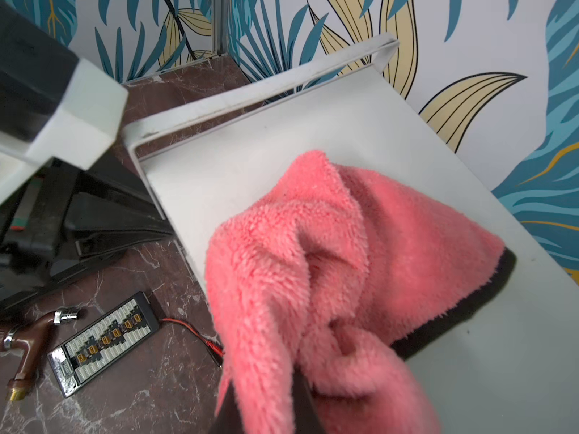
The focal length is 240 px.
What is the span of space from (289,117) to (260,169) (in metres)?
0.046

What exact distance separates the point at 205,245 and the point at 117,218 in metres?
0.073

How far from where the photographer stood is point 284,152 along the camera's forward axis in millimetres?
154

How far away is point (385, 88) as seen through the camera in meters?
0.203

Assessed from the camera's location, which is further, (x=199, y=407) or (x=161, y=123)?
(x=199, y=407)

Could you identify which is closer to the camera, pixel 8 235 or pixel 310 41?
pixel 8 235

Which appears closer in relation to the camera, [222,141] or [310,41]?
[222,141]

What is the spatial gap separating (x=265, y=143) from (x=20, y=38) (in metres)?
0.111

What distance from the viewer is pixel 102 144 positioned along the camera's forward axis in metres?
0.093

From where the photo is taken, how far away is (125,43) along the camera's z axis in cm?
52.5

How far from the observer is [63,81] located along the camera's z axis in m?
0.081

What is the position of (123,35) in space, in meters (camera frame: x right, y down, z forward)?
(-0.378, -0.384, 0.510)

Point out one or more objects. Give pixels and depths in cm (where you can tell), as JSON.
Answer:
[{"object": "brown tap fitting", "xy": [25, 346], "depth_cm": 31.5}, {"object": "white board", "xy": [243, 170], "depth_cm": 14.1}, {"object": "cloth", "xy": [337, 260]}, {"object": "black board", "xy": [104, 341], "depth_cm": 34.8}]

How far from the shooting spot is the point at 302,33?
46.8 centimetres

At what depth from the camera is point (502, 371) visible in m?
0.140

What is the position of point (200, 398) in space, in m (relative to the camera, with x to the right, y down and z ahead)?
(-0.141, 0.266, 0.375)

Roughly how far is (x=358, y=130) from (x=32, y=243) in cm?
20.5

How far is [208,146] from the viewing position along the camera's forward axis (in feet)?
0.461
